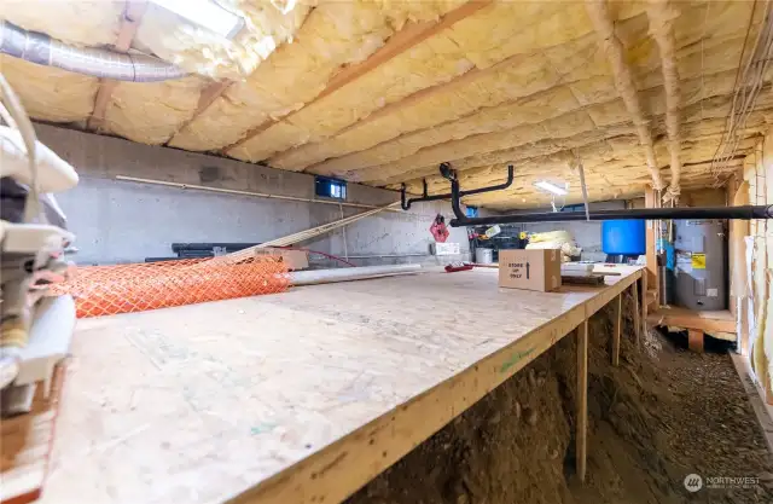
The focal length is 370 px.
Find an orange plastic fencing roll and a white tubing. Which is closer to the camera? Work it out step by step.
Orange plastic fencing roll: at (170, 283), depth ≈ 176.7 cm
White tubing: at (349, 273), depth ≈ 278.1 cm
Depths: 176.7 < 278.1
Answer: orange plastic fencing roll
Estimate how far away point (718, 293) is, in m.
4.014
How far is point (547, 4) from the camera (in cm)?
133.3
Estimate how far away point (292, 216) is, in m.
3.089
